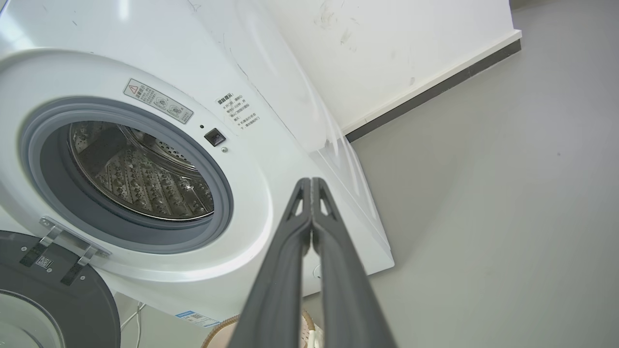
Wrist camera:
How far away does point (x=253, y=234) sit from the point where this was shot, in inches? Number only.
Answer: 18.9
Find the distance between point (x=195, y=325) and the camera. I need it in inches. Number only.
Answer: 32.1
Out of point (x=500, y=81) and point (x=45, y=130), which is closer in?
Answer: point (x=45, y=130)
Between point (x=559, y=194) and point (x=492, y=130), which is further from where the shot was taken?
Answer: point (x=492, y=130)
